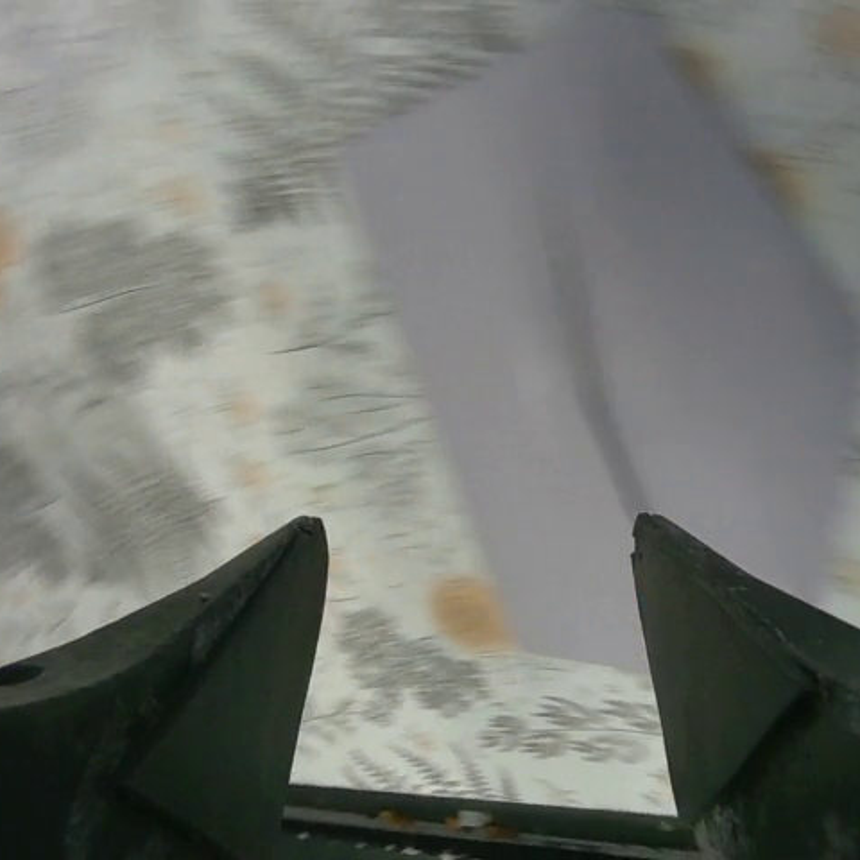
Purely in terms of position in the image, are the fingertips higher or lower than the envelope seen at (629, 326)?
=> lower
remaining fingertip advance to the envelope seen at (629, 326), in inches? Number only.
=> 4.5
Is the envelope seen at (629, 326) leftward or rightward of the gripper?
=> right
